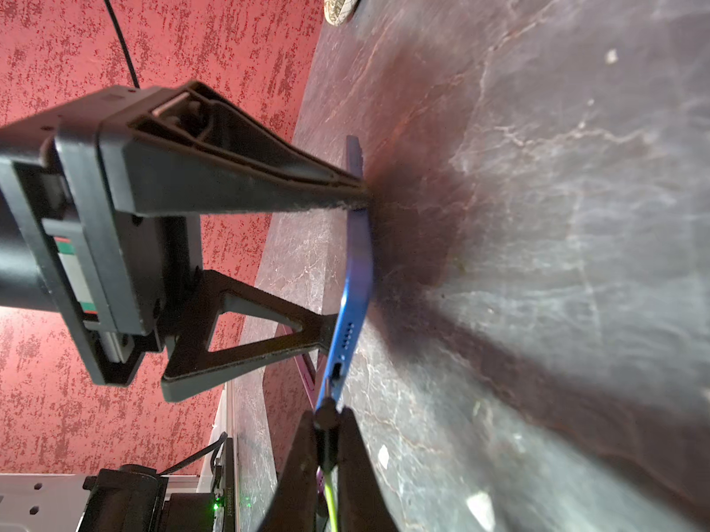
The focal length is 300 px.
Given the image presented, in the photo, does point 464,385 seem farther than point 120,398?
No

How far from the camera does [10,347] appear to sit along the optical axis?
45.2 centimetres

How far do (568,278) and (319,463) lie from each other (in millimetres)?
83

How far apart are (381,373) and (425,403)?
0.031m

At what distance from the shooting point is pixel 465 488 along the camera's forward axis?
0.317 feet

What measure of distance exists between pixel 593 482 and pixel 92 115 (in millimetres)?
140

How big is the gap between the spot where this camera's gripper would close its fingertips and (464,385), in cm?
4.9

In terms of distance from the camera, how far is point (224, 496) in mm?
338

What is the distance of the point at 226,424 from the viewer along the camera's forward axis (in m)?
0.493

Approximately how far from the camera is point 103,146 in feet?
0.206

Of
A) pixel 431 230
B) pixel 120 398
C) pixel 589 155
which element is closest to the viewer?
pixel 589 155

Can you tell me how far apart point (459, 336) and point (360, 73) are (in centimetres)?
24.2

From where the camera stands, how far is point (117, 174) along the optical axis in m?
0.067

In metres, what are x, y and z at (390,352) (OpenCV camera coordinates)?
(0.016, 0.038, 0.143)

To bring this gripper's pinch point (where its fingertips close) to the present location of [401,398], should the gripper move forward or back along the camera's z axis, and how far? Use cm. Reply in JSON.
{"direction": "forward", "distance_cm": 3.4}

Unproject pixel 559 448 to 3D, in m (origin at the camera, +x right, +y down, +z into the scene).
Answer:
(0.048, 0.041, 0.078)

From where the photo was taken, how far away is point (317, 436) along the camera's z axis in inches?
3.28

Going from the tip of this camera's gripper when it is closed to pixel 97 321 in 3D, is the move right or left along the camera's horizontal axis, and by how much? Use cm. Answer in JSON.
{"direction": "left", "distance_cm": 7.8}

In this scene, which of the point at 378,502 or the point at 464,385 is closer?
the point at 378,502

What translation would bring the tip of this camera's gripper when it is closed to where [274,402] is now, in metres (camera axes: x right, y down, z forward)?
(-0.060, 0.061, 0.157)

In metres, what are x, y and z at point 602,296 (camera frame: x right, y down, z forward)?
(0.058, 0.007, 0.078)

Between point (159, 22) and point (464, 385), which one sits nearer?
point (464, 385)

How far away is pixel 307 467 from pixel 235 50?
0.623 m

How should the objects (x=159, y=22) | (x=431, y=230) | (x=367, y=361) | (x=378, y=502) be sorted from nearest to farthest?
1. (x=378, y=502)
2. (x=431, y=230)
3. (x=367, y=361)
4. (x=159, y=22)

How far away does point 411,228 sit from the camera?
0.150 metres

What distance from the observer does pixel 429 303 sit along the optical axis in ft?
0.418
